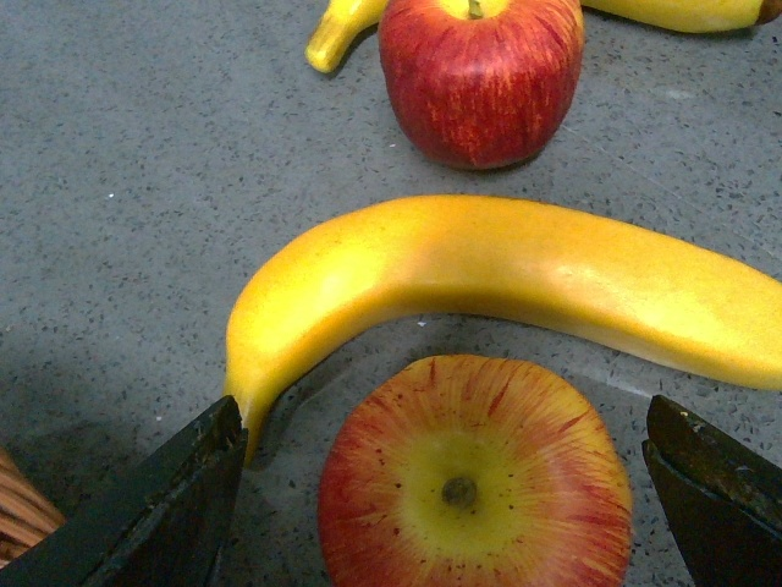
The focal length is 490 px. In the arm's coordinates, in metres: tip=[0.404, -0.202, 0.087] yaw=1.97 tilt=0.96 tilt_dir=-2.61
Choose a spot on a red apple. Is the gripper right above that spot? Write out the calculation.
Red apple: pixel (474, 489)
Spot straight below the gripper: (434, 406)
Offset right in the picture ≈ 0.007 m
Offset up in the picture ≈ -0.016 m
Picture right, in the arm's axes = (cos(yaw), sin(yaw)) = (cos(1.97), sin(1.97)) = (-0.389, 0.921)
Picture up, in the arm's axes = (-sin(yaw), cos(yaw)) = (-0.921, -0.389)
Move = offset right * picture right + offset up * picture up = 0.007 * (-0.389, 0.921) + (-0.016) * (-0.921, -0.389) = (0.012, 0.013) m
Goal = tip + move = (0.404, -0.202) + (0.012, 0.013) = (0.416, -0.189) m
Distance to move = sqrt(0.012^2 + 0.013^2) = 0.018 m
Lined up (within 0.02 m)? 0.018 < 0.02, so yes
